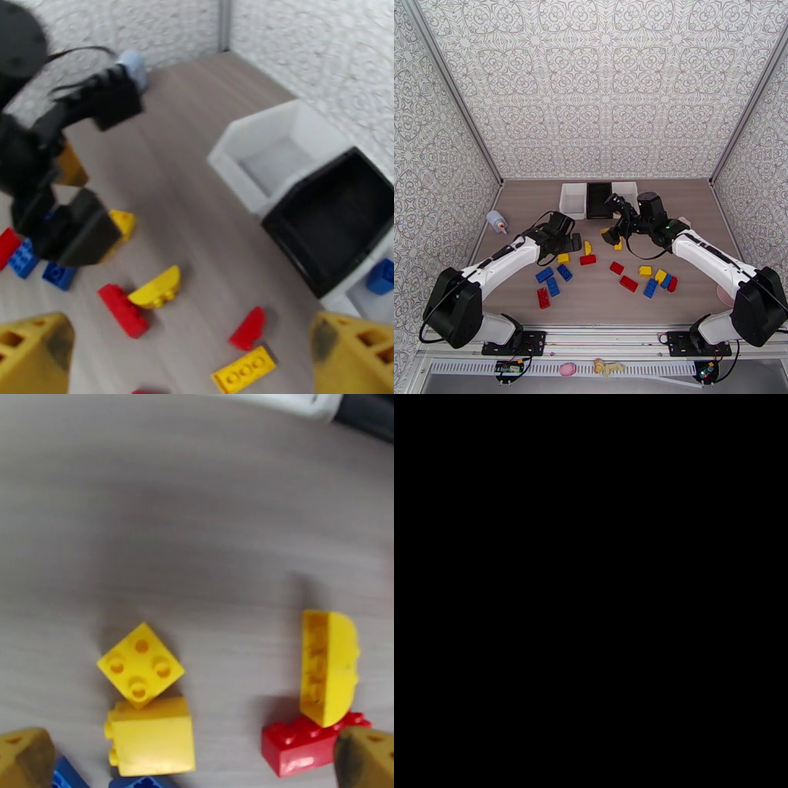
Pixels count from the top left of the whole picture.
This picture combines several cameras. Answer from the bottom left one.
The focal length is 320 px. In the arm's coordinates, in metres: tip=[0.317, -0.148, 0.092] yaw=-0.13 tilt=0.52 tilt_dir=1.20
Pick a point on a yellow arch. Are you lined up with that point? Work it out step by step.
Yellow arch: at (328, 666)
Going straight down, the gripper lands at: (169, 687)
Error right in the image ≈ 0.081 m
Error up in the image ≈ 0.015 m
Image right, in the arm's axes = (cos(yaw), sin(yaw)) = (cos(-0.13), sin(-0.13)) = (0.992, -0.130)
Image up, in the arm's axes = (-sin(yaw), cos(yaw)) = (0.130, 0.992)
Move = error right * image right + error up * image up = 0.081 * (0.992, -0.130) + 0.015 * (0.130, 0.992) = (0.082, 0.004) m
Target = tip + move = (0.317, -0.148) + (0.082, 0.004) = (0.399, -0.144) m
Length of the move = sqrt(0.082^2 + 0.004^2) = 0.082 m
Lined up (within 0.02 m)? 0.082 >= 0.02, so no
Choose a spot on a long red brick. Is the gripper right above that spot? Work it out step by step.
Long red brick: at (308, 746)
Going straight down, the gripper lands at: (169, 687)
Error right in the image ≈ 0.073 m
Error up in the image ≈ -0.031 m
Image right, in the arm's axes = (cos(yaw), sin(yaw)) = (cos(-0.13), sin(-0.13)) = (0.992, -0.130)
Image up, in the arm's axes = (-sin(yaw), cos(yaw)) = (0.130, 0.992)
Move = error right * image right + error up * image up = 0.073 * (0.992, -0.130) + (-0.031) * (0.130, 0.992) = (0.068, -0.040) m
Target = tip + move = (0.317, -0.148) + (0.068, -0.040) = (0.385, -0.188) m
Length of the move = sqrt(0.068^2 + (-0.040)^2) = 0.079 m
Lined up (within 0.02 m)? 0.079 >= 0.02, so no
